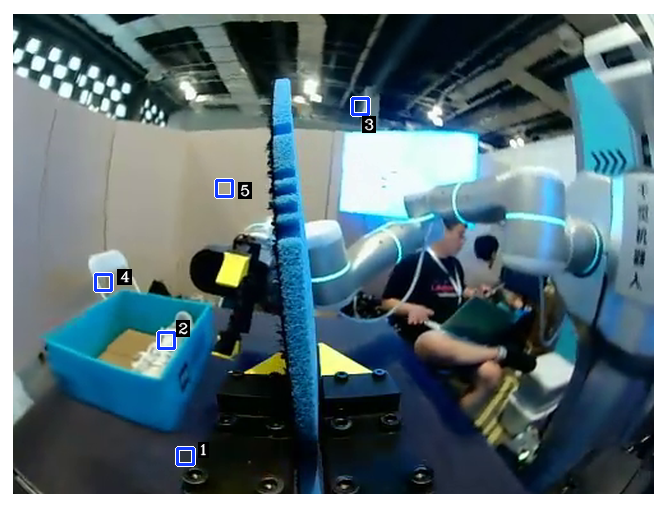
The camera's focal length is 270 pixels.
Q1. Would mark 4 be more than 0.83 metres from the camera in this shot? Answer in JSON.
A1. {"estimate": true}

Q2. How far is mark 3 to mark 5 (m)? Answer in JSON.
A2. {"estimate_m": 5.32}

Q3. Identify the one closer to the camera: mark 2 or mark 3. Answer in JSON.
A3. {"estimate": "mark 2"}

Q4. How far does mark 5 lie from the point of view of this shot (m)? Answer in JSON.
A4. {"estimate_m": 2.36}

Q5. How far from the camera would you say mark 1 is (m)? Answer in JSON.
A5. {"estimate_m": 0.32}

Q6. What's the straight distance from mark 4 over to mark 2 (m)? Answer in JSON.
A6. {"estimate_m": 2.06}

